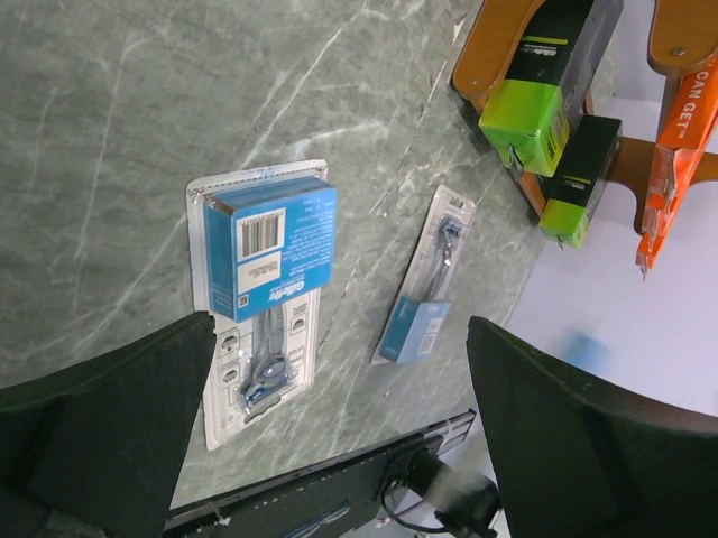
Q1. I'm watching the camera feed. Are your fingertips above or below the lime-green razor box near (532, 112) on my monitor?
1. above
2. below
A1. 2. below

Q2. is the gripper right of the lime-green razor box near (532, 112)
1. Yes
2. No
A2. 2. No

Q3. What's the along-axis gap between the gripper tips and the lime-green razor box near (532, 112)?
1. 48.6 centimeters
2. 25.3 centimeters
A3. 2. 25.3 centimeters

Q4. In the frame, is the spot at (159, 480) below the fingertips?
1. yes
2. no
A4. 1. yes

